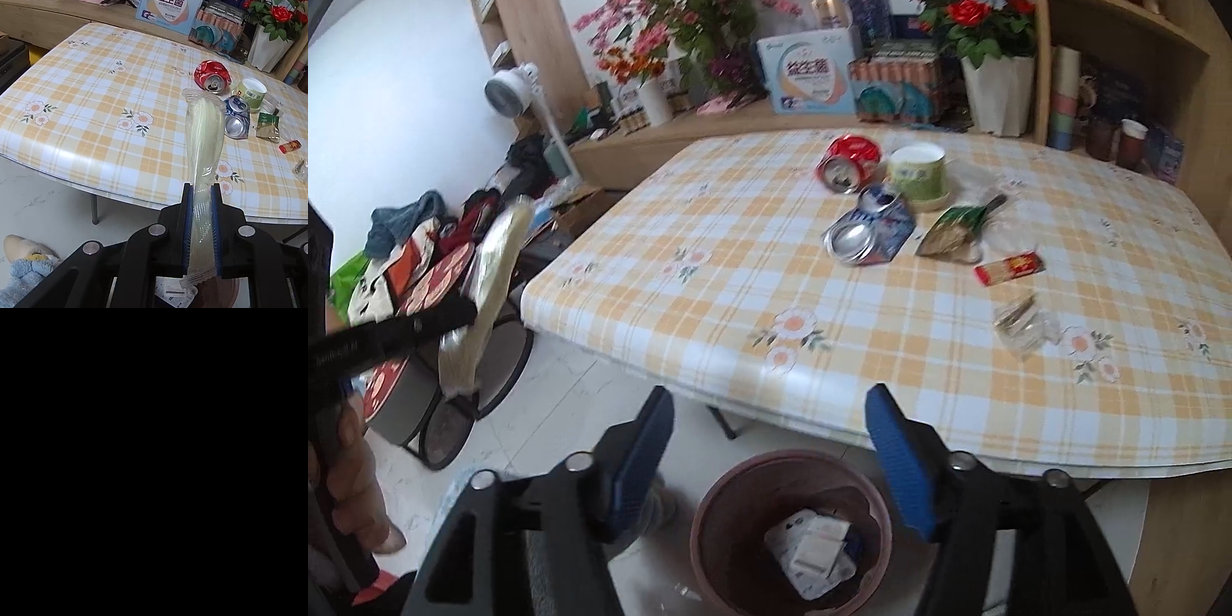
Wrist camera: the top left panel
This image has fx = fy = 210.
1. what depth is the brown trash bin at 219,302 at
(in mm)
around 461 mm
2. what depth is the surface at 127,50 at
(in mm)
around 566 mm
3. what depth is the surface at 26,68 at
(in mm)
around 949 mm
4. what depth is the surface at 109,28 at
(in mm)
around 650 mm
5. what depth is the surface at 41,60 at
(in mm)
around 456 mm
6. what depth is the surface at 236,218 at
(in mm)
around 85 mm
